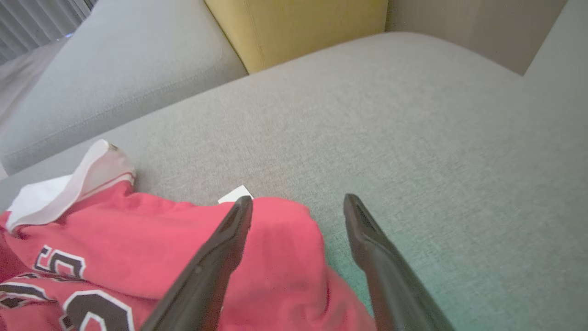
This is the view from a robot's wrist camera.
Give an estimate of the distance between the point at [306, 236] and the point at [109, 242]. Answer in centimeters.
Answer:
13.1
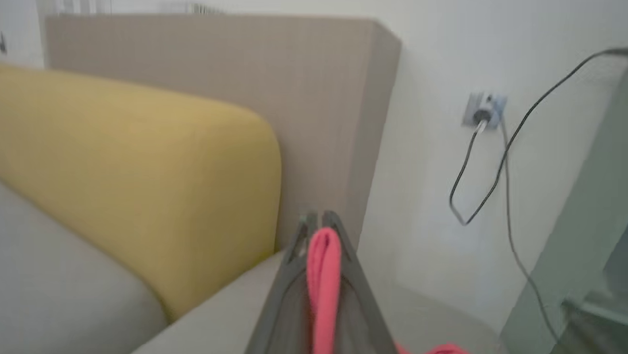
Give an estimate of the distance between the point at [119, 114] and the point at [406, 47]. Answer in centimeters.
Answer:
74.8
